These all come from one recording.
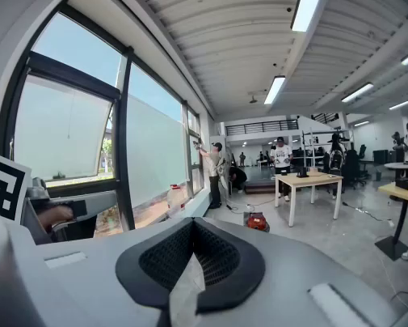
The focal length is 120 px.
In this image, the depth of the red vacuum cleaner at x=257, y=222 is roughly 133 cm.
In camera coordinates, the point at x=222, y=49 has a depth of 140 cm.
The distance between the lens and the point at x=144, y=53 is 105 cm.
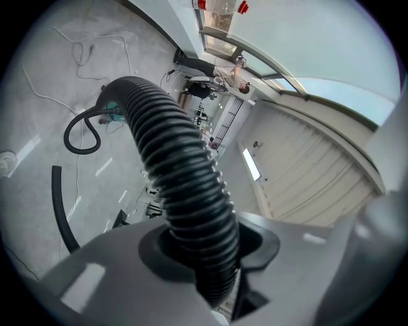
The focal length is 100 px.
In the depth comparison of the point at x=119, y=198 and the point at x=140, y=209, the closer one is the point at x=119, y=198.
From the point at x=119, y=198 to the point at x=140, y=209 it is 155 cm.
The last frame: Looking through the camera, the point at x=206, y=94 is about 268 cm away.
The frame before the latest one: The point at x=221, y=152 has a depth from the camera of 304 cm.
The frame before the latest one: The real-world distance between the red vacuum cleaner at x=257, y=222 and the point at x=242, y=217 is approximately 100 cm.
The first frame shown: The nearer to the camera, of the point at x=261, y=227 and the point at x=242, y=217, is the point at x=261, y=227.
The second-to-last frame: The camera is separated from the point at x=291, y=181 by 175 cm.
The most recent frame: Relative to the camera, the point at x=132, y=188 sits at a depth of 170 cm.
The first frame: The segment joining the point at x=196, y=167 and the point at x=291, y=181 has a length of 209 cm.
